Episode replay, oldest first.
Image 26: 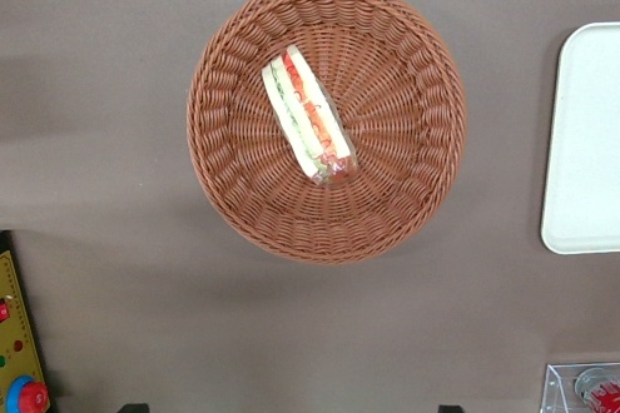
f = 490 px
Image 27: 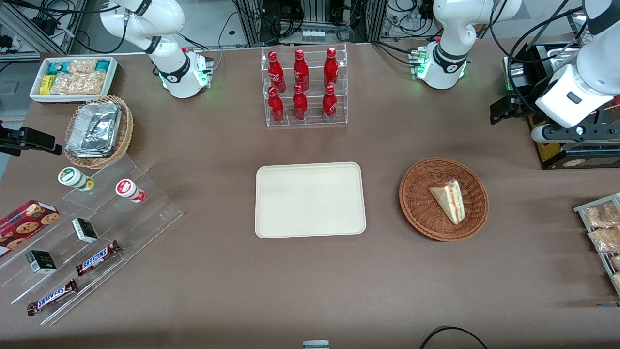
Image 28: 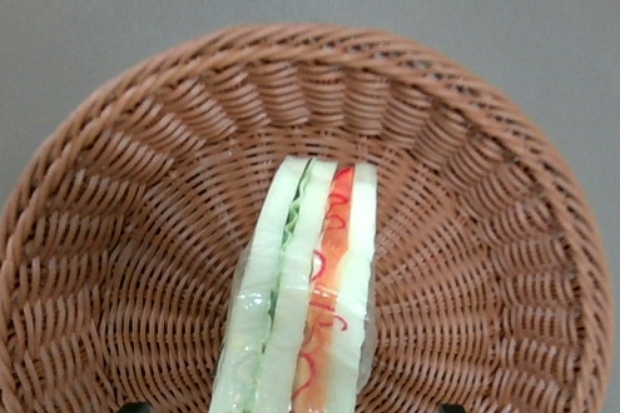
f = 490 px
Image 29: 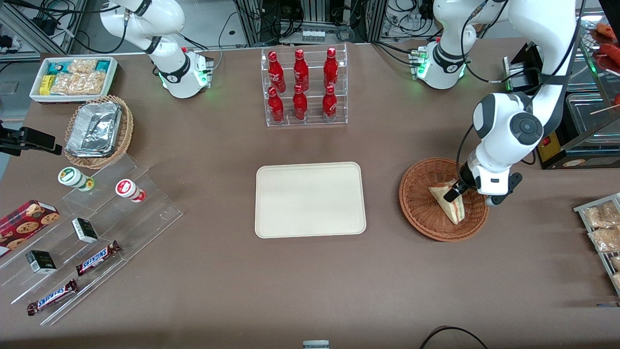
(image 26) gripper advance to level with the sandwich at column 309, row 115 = 32.9 cm.
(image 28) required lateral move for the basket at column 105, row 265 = Left.
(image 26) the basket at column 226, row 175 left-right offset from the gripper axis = Left 10.7 cm.
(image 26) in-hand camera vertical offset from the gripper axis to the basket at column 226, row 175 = Up 7.8 cm.
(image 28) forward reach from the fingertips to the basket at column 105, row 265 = 9.7 cm.
